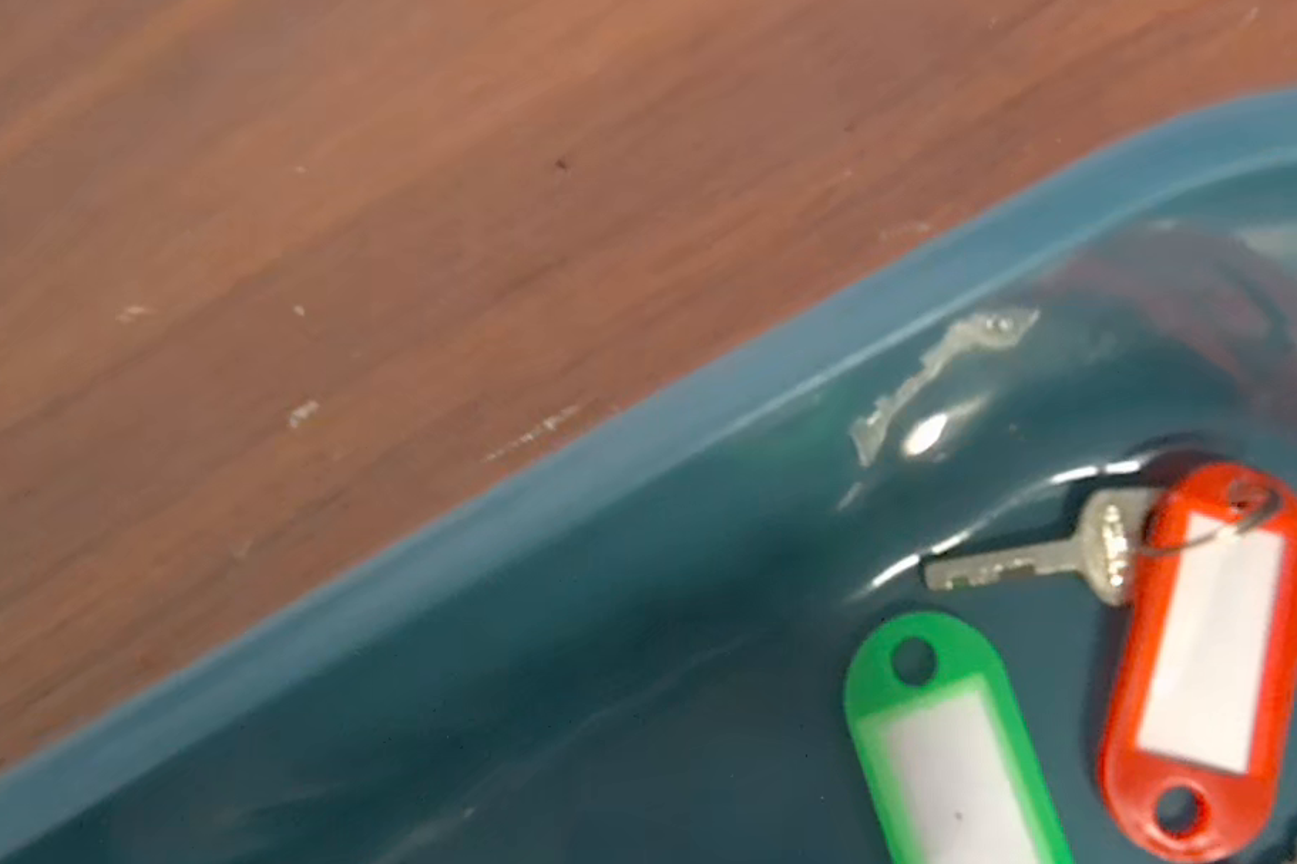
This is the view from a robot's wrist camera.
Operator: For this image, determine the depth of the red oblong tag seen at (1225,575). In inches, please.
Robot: The depth is 4.7 inches.
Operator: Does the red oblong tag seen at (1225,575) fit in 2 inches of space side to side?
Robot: yes
